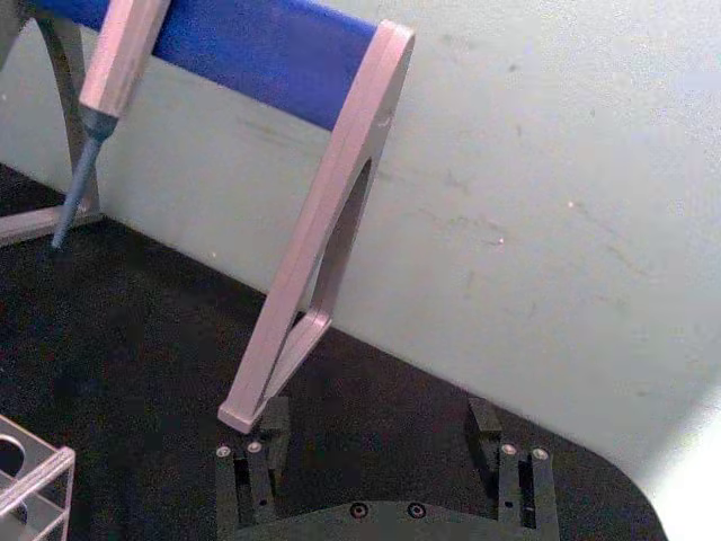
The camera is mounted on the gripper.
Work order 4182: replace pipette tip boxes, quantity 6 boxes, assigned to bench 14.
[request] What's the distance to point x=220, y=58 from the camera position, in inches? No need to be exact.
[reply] 11
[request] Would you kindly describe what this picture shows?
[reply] A dark two-fingered gripper is over a black surface, facing a stand with pale angled legs and a blue crosspiece that has a pipette-like tool by it, with part of a clear holder at the left and a pale wall behind.
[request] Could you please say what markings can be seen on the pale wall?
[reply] Faint scuffs and small specks
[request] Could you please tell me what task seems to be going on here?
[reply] Possibly handling lab equipment
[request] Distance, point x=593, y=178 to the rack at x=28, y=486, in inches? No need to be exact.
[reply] 16
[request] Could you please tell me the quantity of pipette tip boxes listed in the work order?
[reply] 6 boxes
